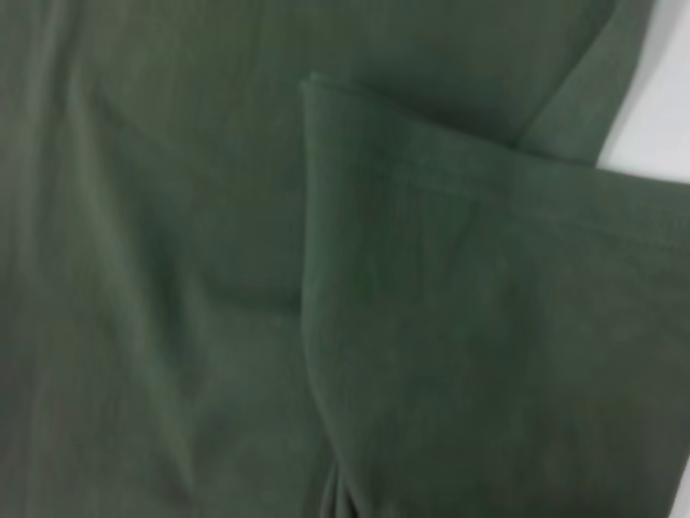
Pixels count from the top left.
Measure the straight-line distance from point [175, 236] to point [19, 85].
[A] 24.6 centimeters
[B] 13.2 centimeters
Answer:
[B] 13.2 centimeters
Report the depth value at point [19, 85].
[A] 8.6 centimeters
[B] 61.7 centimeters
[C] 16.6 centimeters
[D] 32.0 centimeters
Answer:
[D] 32.0 centimeters
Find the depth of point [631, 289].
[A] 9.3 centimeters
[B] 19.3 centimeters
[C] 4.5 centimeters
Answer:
[B] 19.3 centimeters
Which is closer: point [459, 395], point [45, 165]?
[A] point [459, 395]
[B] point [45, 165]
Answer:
[A] point [459, 395]
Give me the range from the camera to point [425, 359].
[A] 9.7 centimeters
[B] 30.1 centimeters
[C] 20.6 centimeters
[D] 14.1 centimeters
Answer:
[C] 20.6 centimeters
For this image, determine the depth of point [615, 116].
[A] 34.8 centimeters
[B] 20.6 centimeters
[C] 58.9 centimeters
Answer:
[B] 20.6 centimeters
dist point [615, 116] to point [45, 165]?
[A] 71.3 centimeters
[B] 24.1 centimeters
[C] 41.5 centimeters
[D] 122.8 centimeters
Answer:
[B] 24.1 centimeters
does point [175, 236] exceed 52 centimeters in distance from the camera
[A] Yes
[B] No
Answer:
[B] No
